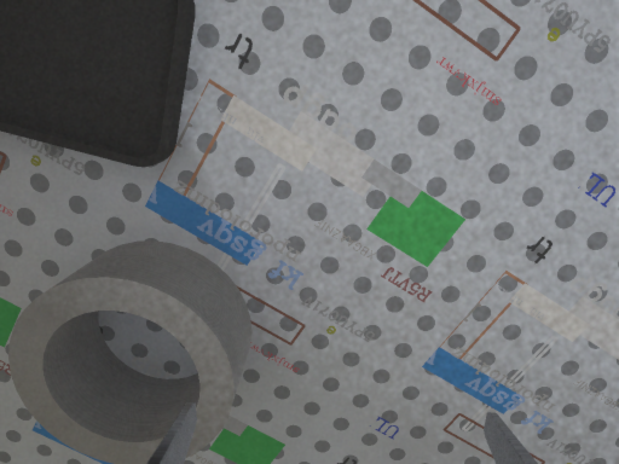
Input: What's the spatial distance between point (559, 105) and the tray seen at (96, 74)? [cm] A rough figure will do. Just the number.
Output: 22
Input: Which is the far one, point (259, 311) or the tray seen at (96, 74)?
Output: point (259, 311)
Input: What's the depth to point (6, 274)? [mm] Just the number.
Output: 225
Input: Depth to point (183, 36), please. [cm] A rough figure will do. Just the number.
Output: 17
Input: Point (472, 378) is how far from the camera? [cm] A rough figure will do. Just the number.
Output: 24
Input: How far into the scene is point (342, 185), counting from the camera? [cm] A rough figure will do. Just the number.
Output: 20
